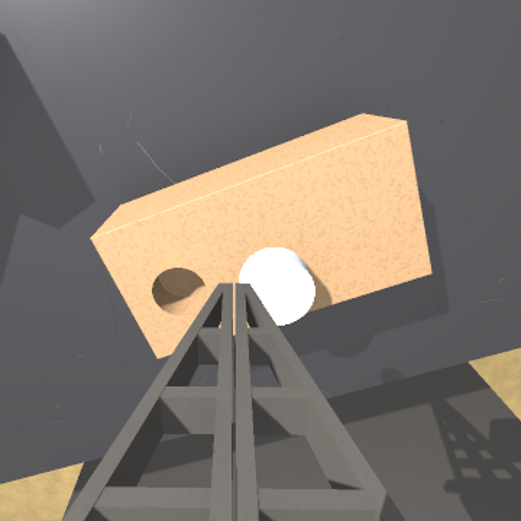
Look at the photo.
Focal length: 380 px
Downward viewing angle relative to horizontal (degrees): 65 degrees
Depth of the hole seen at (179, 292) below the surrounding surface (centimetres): 2 cm
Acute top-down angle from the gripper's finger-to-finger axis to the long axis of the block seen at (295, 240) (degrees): 20 degrees
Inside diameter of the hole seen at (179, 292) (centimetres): 3 cm
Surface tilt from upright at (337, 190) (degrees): 90 degrees
